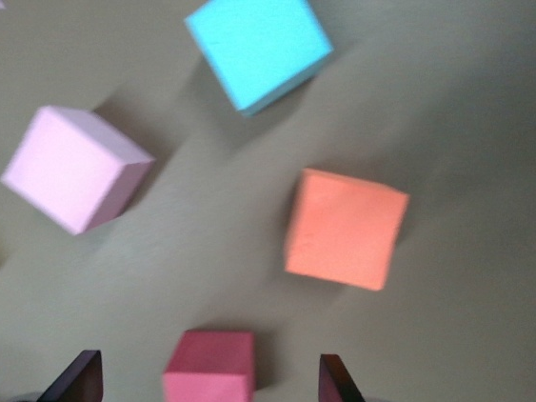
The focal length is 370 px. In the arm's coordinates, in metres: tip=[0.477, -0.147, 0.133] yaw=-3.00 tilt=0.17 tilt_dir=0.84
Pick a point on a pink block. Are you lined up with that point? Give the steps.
Pink block: at (75, 167)
Going straight down, the gripper lands at: (244, 274)
Gap right in the picture ≈ -0.101 m
Gap up in the picture ≈ 0.090 m
Picture right, in the arm's axes = (cos(yaw), sin(yaw)) = (cos(-3.00), sin(-3.00)) = (-0.990, -0.141)
Picture up, in the arm's axes = (-sin(yaw), cos(yaw)) = (0.141, -0.990)
Move = gap right × picture right + gap up × picture up = -0.101 × (-0.990, -0.141) + 0.090 × (0.141, -0.990) = (0.113, -0.075) m
New position = tip + move = (0.477, -0.147) + (0.113, -0.075) = (0.590, -0.222) m
Length of the move = √(0.113² + (-0.075)²) = 0.136 m
Lined up (within 0.02 m)? 0.136 ≥ 0.02, so no
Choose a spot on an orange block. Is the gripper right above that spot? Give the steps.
Orange block: at (347, 218)
Going straight down, the gripper lands at: (244, 274)
Gap right in the picture ≈ 0.069 m
Gap up in the picture ≈ 0.056 m
Picture right, in the arm's axes = (cos(yaw), sin(yaw)) = (cos(-3.00), sin(-3.00)) = (-0.990, -0.141)
Picture up, in the arm's axes = (-sin(yaw), cos(yaw)) = (0.141, -0.990)
Move = gap right × picture right + gap up × picture up = 0.069 × (-0.990, -0.141) + 0.056 × (0.141, -0.990) = (-0.060, -0.065) m
New position = tip + move = (0.477, -0.147) + (-0.060, -0.065) = (0.417, -0.212) m
Length of the move = √((-0.060)² + (-0.065)²) = 0.088 m
Lined up (within 0.02 m)? 0.088 ≥ 0.02, so no
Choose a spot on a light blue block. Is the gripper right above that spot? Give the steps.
Light blue block: at (264, 47)
Going straight down, the gripper lands at: (244, 274)
Gap right in the picture ≈ 0.020 m
Gap up in the picture ≈ 0.154 m
Picture right, in the arm's axes = (cos(yaw), sin(yaw)) = (cos(-3.00), sin(-3.00)) = (-0.990, -0.141)
Picture up, in the arm's axes = (-sin(yaw), cos(yaw)) = (0.141, -0.990)
Move = gap right × picture right + gap up × picture up = 0.020 × (-0.990, -0.141) + 0.154 × (0.141, -0.990) = (0.002, -0.155) m
New position = tip + move = (0.477, -0.147) + (0.002, -0.155) = (0.479, -0.302) m
Length of the move = √(0.002² + (-0.155)²) = 0.155 m
Lined up (within 0.02 m)? 0.155 ≥ 0.02, so no
